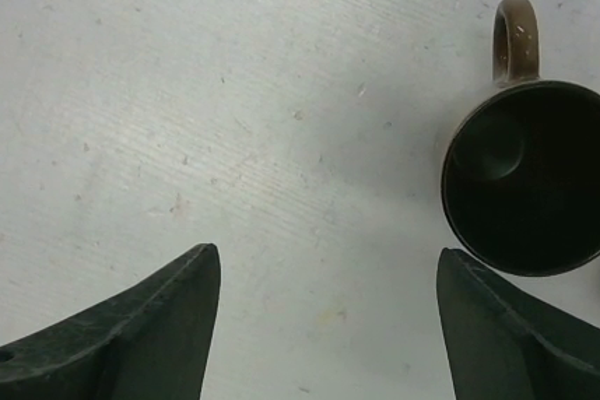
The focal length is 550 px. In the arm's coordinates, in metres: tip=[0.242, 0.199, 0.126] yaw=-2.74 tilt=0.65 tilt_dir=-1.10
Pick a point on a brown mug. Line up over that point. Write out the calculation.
Brown mug: at (541, 169)
Going straight down, the gripper lands at: (343, 171)
Offset right in the picture ≈ 0.088 m
Offset up in the picture ≈ 0.007 m
Picture right, in the arm's axes = (cos(yaw), sin(yaw)) = (cos(-2.74), sin(-2.74)) = (-0.920, -0.391)
Picture up, in the arm's axes = (-sin(yaw), cos(yaw)) = (0.391, -0.920)
Move = offset right × picture right + offset up × picture up = 0.088 × (-0.920, -0.391) + 0.007 × (0.391, -0.920) = (-0.078, -0.041) m
Target = tip + move = (0.242, 0.199) + (-0.078, -0.041) = (0.164, 0.158) m
Length of the move = √((-0.078)² + (-0.041)²) = 0.088 m
Lined up before moving (within 0.02 m)? 0.088 ≥ 0.02, so no
